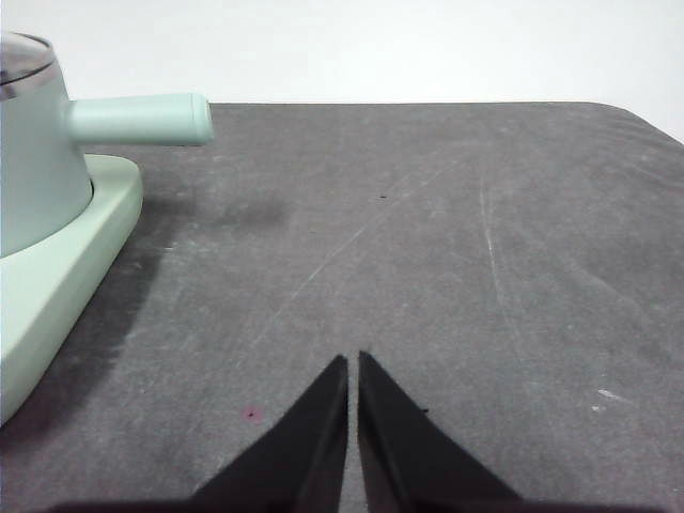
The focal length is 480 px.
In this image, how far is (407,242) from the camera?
0.39 m

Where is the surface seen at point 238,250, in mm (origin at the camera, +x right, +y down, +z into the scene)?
(-86, -3, 371)

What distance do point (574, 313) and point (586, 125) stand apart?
411 millimetres

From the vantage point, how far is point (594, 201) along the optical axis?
17.86 inches

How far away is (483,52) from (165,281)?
54.4 centimetres

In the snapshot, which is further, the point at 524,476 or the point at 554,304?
the point at 554,304

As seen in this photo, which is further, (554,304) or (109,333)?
(554,304)

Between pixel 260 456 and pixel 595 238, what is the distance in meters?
0.39

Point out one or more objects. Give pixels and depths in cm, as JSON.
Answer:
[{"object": "steamer", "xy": [37, 149], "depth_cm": 26.3}]

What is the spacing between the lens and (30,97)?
0.829ft

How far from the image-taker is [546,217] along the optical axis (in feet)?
1.40

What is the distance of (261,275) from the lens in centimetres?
34.5

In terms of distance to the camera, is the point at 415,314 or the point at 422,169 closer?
the point at 415,314

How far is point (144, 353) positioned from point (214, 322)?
43 mm

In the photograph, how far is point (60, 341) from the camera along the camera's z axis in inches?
10.02

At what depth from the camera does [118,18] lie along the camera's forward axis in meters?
0.62

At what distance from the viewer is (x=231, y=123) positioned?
61.0 cm

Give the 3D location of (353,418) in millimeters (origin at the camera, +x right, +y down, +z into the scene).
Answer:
(1, 83, 246)
